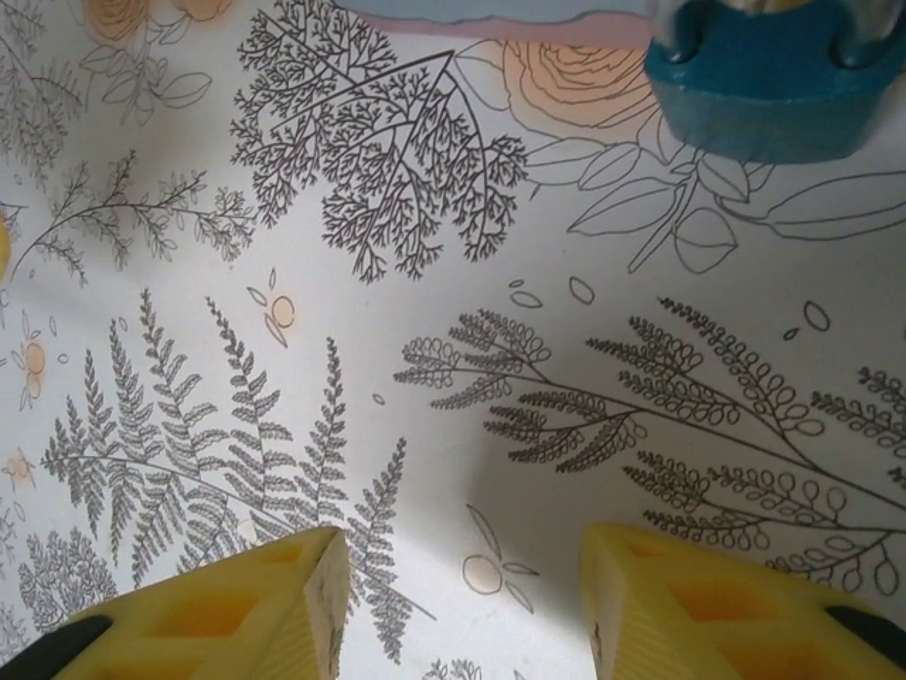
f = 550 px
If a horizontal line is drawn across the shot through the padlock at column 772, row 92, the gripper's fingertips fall below it.
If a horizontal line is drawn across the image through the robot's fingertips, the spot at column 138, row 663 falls below it.
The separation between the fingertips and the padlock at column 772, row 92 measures 78 millimetres.
